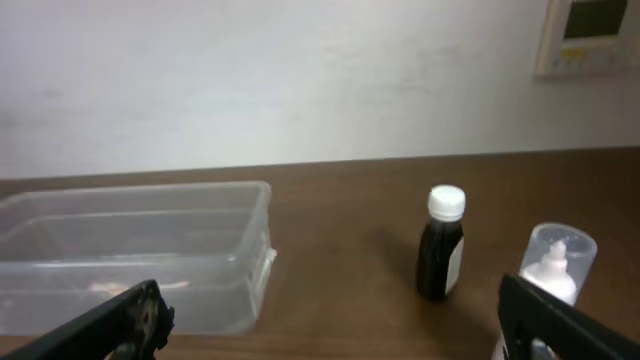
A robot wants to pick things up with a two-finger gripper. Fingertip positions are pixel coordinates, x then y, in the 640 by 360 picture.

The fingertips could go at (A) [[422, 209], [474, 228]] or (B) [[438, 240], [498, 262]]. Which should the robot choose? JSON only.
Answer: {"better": "A", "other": "misses"}

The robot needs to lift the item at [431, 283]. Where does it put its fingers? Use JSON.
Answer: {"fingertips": [[414, 219], [475, 228]]}

